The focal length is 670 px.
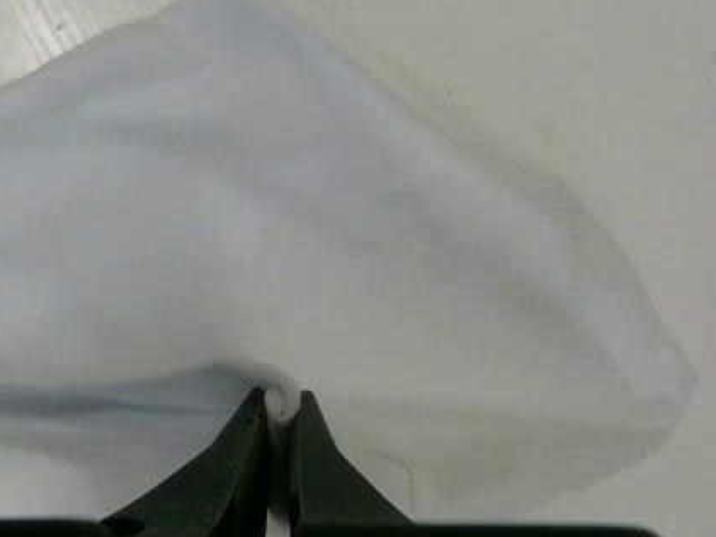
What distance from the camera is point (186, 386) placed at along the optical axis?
0.295 m

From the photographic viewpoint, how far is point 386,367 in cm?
32.8

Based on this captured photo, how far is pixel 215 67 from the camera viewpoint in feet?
0.949

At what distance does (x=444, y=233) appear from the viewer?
1.090ft

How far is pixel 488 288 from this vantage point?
34.3 cm

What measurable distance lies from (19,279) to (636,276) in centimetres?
31.0

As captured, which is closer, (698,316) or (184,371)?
(184,371)

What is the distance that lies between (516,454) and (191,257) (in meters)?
0.201

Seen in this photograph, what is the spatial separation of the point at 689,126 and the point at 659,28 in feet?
0.179

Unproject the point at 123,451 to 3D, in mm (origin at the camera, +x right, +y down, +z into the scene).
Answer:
(-106, 82, 288)

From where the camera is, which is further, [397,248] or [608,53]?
[608,53]

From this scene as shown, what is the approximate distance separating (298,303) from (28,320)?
0.387ft

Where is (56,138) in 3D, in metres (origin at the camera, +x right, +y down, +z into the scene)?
(-0.123, -0.053, 0.269)

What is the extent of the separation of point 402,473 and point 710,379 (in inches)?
7.74

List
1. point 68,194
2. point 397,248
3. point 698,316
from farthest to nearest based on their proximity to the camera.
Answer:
point 698,316
point 397,248
point 68,194

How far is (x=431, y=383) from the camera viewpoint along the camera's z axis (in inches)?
13.28

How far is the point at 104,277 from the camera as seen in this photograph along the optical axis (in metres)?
0.280

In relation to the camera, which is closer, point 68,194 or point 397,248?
point 68,194

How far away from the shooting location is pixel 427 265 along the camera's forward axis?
0.331 m

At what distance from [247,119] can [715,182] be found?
10.29 inches

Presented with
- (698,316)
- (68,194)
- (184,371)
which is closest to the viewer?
(68,194)

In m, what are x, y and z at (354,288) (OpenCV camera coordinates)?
(-0.002, 0.010, 0.319)

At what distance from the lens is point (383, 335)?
0.326 meters
